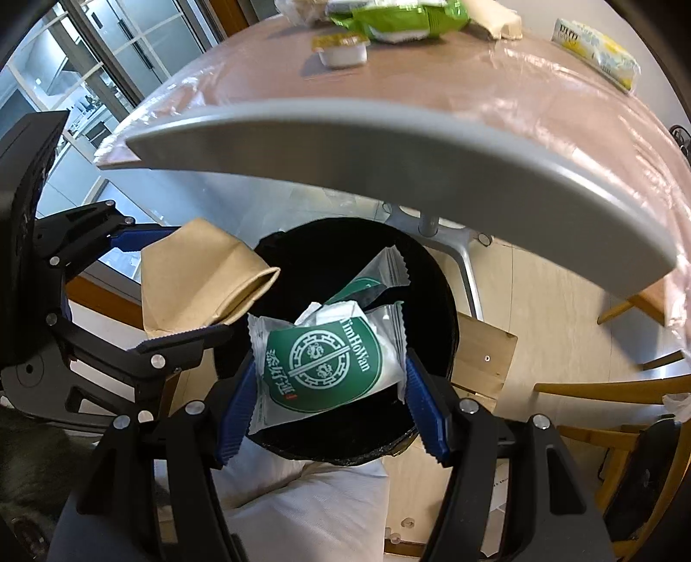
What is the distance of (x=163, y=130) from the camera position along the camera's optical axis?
0.332 ft

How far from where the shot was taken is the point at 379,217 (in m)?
1.023

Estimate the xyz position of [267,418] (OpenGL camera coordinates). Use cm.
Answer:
(-2.9, -5.6, -10.6)

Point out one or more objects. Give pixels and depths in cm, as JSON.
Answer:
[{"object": "green-and-white wrapper", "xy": [324, 368], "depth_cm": 10.0}, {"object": "black bin", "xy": [436, 277], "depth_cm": 21.8}]

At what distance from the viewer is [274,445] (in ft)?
0.642

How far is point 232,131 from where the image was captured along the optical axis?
87 mm

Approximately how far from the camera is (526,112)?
74mm

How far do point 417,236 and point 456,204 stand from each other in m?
0.746

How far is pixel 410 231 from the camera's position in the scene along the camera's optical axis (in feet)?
2.549

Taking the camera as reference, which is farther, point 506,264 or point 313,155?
point 506,264

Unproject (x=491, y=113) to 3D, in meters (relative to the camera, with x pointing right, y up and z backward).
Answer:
(0.066, 0.074, -0.077)

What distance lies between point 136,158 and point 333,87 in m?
0.167

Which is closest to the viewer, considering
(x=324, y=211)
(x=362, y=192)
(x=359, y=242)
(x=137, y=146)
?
(x=362, y=192)

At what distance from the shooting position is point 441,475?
664 mm

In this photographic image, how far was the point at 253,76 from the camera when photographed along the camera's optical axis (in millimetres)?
135

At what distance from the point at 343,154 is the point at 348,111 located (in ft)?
0.053

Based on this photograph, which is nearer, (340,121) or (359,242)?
(340,121)
